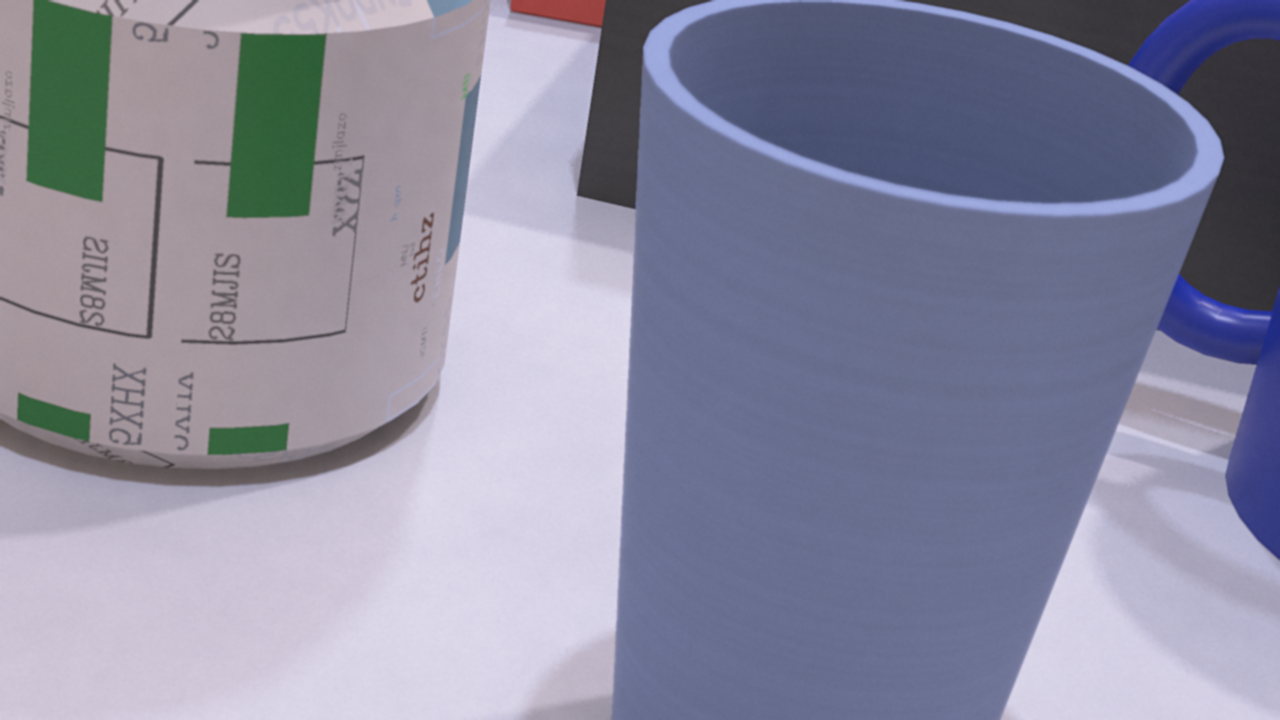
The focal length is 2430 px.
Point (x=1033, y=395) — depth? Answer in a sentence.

I'd say 10.8 in.

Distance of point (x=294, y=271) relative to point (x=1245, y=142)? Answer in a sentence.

That's roughly 7.9 in.

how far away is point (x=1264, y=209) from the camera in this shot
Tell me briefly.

18.6 in or so.

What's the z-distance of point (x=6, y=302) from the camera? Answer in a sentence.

I'd estimate 14.6 in.

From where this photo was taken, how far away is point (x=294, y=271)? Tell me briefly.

Roughly 14.4 in from the viewpoint.

